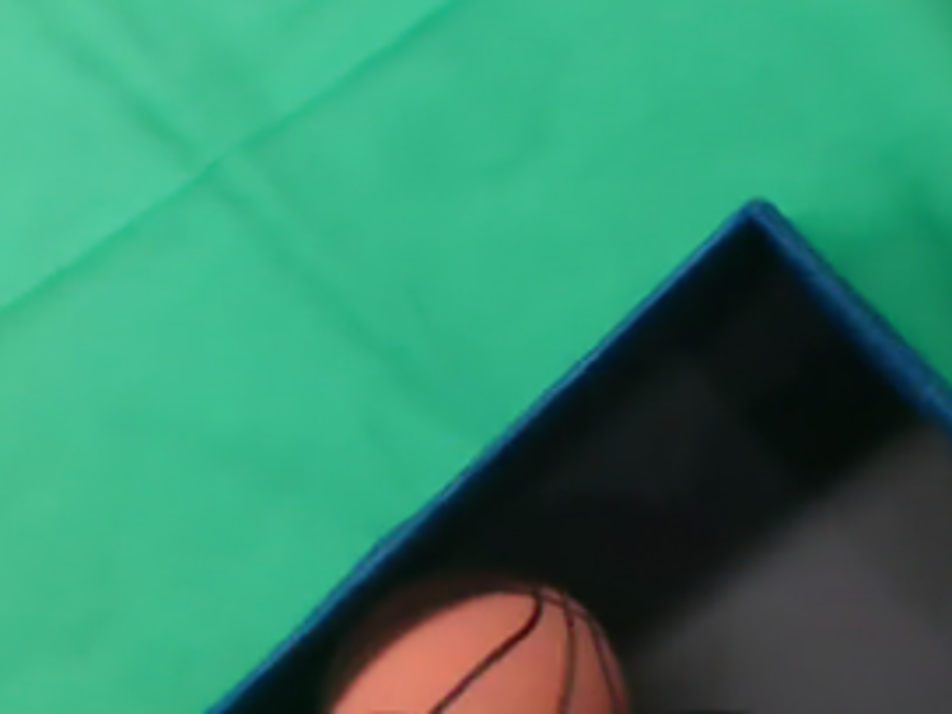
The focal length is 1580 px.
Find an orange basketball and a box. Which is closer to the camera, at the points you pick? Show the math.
Orange basketball: pixel (488, 666), depth ≈ 28.6 cm
Box: pixel (845, 582), depth ≈ 33.0 cm
Comparison: 28.6 < 33.0
Closer: orange basketball
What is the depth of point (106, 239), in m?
0.37
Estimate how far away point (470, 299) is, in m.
0.35
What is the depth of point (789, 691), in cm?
33.0
